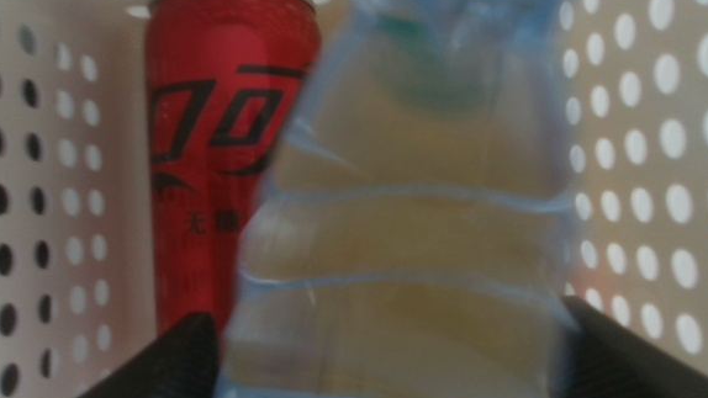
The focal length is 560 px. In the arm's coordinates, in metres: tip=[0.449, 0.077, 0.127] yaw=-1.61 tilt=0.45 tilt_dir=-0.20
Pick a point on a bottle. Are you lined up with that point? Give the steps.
Bottle: pixel (394, 266)
Where the gripper would land: (372, 320)
Error right in the picture ≈ 0.010 m
Error up in the picture ≈ 0.015 m
Picture right, in the arm's axes = (cos(yaw), sin(yaw)) = (cos(-1.61), sin(-1.61)) = (-0.039, -0.999)
Picture up, in the arm's axes = (-sin(yaw), cos(yaw)) = (0.999, -0.039)
Move = error right × picture right + error up × picture up = 0.010 × (-0.039, -0.999) + 0.015 × (0.999, -0.039) = (0.015, -0.011) m
Goal = tip + move = (0.449, 0.077) + (0.015, -0.011) = (0.464, 0.066) m
Distance to move = √(0.015² + (-0.011)²) = 0.019 m
Lined up (within 0.02 m)? 0.019 < 0.02, so yes
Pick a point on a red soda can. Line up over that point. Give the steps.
Red soda can: pixel (221, 143)
Where the gripper would land: (372, 320)
Error right in the picture ≈ -0.047 m
Error up in the picture ≈ 0.058 m
Picture right, in the arm's axes = (cos(yaw), sin(yaw)) = (cos(-1.61), sin(-1.61)) = (-0.039, -0.999)
Picture up, in the arm's axes = (-sin(yaw), cos(yaw)) = (0.999, -0.039)
Move = error right × picture right + error up × picture up = -0.047 × (-0.039, -0.999) + 0.058 × (0.999, -0.039) = (0.060, 0.045) m
Goal = tip + move = (0.449, 0.077) + (0.060, 0.045) = (0.509, 0.122) m
Distance to move = √(0.060² + 0.045²) = 0.075 m
Already lined up (within 0.02 m)? 0.075 ≥ 0.02, so no
